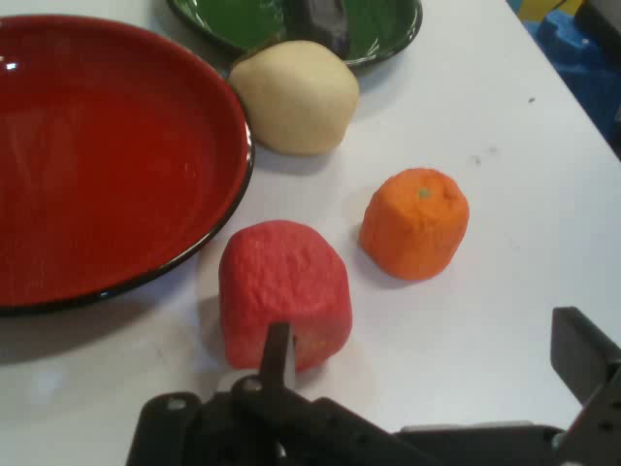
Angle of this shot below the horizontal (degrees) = 49
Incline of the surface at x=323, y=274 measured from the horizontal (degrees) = 12
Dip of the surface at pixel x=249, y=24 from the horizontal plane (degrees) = 2
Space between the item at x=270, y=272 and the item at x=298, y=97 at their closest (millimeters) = 105
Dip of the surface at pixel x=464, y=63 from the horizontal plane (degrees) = 0
